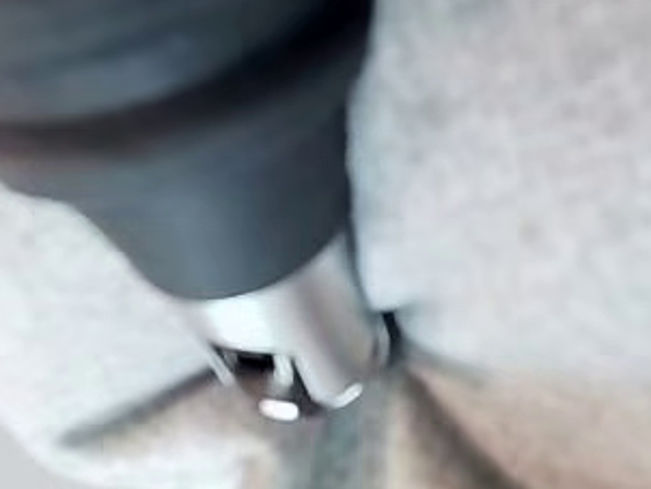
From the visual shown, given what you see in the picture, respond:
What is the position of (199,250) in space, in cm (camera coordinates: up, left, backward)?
(-0.1, 1.3, -6.7)

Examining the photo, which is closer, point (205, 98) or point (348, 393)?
point (205, 98)

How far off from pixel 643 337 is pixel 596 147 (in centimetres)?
2.2

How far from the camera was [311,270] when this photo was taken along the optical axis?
0.241ft

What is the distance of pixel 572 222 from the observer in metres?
0.065

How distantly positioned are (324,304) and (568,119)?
0.035 meters

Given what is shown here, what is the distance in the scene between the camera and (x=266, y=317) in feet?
0.248

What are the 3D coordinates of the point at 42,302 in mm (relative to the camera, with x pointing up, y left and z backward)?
(-8, 37, -88)

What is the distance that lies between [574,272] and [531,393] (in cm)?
1.8

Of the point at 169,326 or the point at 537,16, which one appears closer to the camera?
the point at 537,16

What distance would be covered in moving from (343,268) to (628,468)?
39 mm

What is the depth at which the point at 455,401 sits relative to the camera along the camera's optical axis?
0.087m

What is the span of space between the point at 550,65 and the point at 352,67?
19 millimetres

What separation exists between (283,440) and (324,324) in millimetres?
23

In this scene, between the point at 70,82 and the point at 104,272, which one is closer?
the point at 70,82

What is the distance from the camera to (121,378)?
95 millimetres

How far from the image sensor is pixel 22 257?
0.085 meters

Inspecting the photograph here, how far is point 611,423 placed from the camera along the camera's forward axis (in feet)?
0.239

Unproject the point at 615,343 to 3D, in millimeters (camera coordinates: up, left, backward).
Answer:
(-11, -32, -69)

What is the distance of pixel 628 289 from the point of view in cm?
6.7

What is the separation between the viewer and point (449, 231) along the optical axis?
0.233ft
